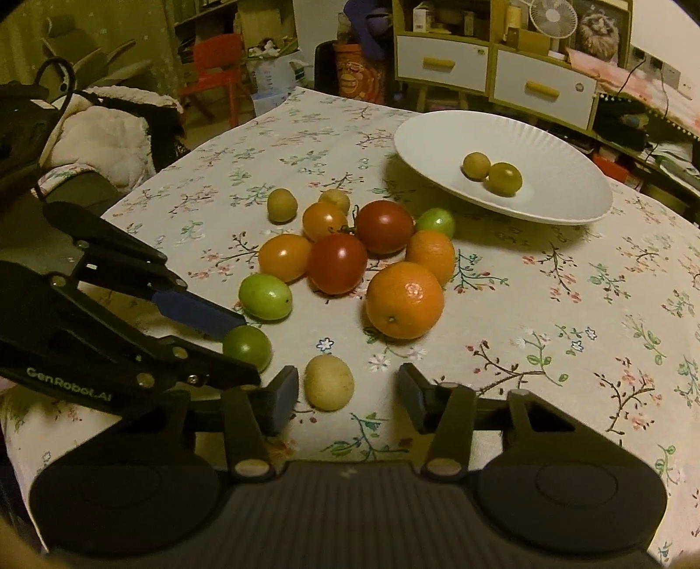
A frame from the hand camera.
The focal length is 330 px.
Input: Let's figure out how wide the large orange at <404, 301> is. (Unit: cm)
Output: Approx. 4.2cm
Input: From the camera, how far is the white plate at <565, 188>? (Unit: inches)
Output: Approx. 9.7in
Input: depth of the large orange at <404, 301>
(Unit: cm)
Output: Approx. 15.9cm
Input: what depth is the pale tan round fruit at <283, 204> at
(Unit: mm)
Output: Approx. 249mm
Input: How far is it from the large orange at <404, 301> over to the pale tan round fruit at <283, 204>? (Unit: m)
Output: Approx. 0.142m
